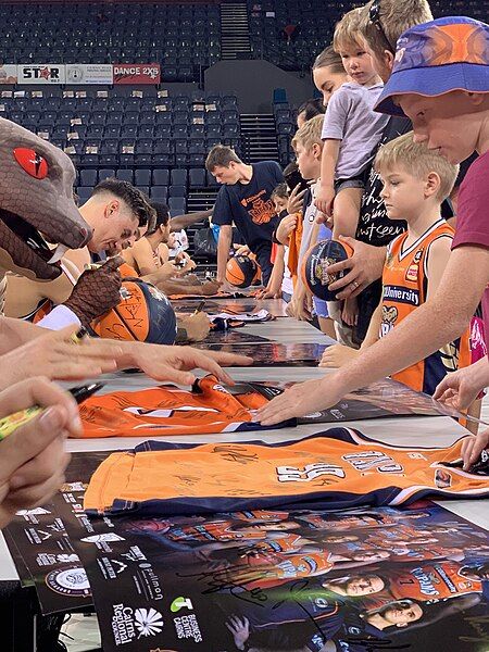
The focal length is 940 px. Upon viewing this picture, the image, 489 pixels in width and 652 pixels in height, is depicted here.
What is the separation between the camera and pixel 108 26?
64.1ft

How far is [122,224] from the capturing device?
3260mm

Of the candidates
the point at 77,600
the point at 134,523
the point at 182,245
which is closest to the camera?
the point at 77,600

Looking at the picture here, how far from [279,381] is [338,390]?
0.58 m

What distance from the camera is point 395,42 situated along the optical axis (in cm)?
212

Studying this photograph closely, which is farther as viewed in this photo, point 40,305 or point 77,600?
point 40,305

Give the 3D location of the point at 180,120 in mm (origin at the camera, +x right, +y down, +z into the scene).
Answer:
(-1079, -3495, 15992)

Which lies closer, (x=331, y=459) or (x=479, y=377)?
(x=331, y=459)

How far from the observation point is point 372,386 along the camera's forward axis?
6.69 feet

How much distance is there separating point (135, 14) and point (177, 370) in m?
19.6

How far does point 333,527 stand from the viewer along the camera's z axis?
1.06 m

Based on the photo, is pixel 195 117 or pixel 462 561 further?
pixel 195 117

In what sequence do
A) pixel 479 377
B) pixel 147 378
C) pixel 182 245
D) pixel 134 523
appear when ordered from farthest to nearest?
pixel 182 245, pixel 147 378, pixel 479 377, pixel 134 523

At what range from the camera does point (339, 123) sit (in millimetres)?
2994

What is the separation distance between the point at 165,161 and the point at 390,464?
14.0 m

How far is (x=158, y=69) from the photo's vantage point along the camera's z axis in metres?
18.0

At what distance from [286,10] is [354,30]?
59.9 ft

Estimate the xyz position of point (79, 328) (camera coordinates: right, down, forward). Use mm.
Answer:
(-181, 3, 1036)

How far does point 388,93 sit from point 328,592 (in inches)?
35.3

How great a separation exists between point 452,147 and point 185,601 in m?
0.93

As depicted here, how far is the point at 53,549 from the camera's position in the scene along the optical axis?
37.6 inches

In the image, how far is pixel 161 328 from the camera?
2.49 meters

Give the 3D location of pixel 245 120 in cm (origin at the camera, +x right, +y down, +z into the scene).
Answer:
(1, -381, 1742)
